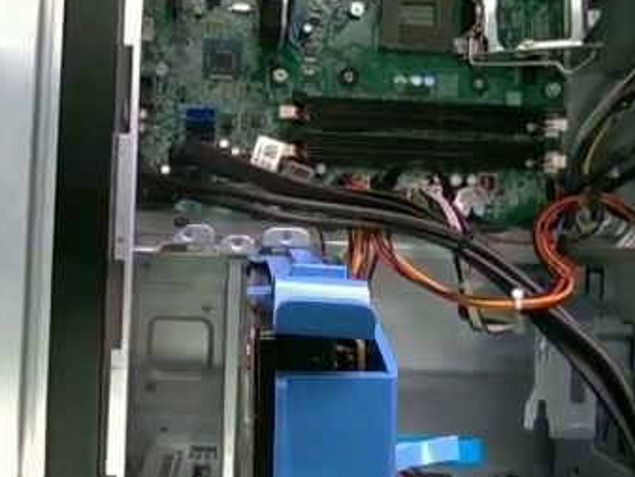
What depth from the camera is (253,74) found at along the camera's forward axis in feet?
1.36

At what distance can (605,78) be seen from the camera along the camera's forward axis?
0.45m

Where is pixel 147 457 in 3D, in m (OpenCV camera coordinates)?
(-0.093, 0.119, 0.402)

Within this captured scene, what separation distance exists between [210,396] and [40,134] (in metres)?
0.18

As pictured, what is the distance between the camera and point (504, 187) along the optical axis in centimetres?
43.1

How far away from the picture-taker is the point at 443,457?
0.25 m

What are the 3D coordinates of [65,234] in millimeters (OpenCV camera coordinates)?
(-87, -1, 251)

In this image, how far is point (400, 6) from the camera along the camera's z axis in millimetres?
424

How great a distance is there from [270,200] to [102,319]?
0.12 meters

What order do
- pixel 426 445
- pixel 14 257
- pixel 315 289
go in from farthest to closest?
1. pixel 14 257
2. pixel 426 445
3. pixel 315 289

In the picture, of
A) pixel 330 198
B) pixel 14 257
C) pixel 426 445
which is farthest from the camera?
pixel 14 257

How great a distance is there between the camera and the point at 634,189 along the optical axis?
44.9 centimetres

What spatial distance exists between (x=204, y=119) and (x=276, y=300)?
0.983ft

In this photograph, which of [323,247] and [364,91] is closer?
[323,247]

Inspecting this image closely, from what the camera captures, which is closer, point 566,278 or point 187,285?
point 566,278

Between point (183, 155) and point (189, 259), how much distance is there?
7.5 centimetres

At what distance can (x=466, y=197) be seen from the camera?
417mm

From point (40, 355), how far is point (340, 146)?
20.6cm

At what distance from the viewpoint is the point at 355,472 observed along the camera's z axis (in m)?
0.12

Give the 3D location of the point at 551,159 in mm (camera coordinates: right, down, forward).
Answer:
(127, -44, 418)

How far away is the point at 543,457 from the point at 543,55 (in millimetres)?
231

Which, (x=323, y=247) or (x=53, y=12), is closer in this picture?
(x=323, y=247)

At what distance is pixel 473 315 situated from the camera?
38.4cm
